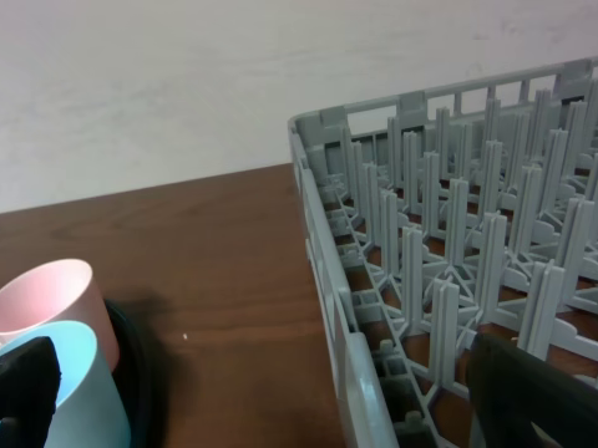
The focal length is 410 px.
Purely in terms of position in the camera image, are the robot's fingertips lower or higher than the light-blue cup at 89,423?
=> higher
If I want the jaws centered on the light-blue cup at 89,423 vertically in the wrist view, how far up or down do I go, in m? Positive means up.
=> -0.112
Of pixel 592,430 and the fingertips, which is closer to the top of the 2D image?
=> the fingertips
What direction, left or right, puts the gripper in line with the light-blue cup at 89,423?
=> left
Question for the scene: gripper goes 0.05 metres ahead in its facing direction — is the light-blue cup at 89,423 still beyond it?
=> yes
